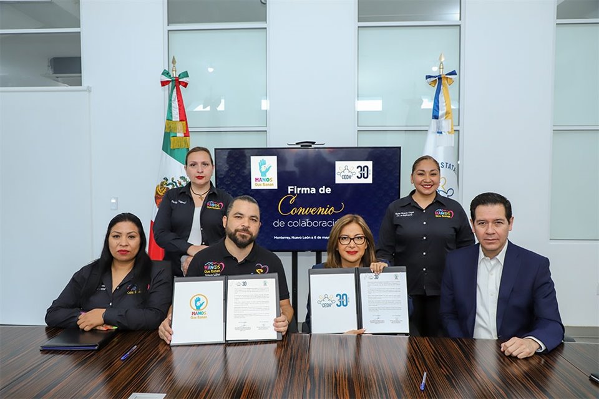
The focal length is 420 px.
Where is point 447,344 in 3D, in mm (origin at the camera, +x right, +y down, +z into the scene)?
(603, 591, 1714)

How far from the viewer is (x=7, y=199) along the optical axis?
462 cm

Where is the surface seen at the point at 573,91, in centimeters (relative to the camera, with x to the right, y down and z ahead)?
(285, -113, 439)

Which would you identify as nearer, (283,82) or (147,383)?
(147,383)

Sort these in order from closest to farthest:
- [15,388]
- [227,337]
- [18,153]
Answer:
1. [15,388]
2. [227,337]
3. [18,153]

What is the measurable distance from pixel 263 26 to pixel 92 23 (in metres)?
1.84

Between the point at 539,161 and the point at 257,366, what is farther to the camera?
the point at 539,161

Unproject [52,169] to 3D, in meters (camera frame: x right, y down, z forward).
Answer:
(-2.68, -0.33, 4.58)

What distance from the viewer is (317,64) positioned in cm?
436

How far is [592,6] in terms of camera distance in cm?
440

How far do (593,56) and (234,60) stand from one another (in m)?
3.77

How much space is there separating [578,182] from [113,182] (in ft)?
16.3

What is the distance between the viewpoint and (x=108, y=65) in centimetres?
452

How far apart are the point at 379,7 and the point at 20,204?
14.6ft

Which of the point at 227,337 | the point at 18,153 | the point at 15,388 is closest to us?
the point at 15,388

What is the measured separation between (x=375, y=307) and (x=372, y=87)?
313 cm

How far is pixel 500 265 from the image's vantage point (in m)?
2.05

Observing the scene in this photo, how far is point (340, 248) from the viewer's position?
7.36 feet

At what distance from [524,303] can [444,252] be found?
897 mm

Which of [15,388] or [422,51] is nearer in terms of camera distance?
[15,388]

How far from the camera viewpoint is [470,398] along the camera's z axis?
4.19 ft

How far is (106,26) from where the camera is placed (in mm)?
4520

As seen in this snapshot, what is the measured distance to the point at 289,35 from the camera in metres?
4.37
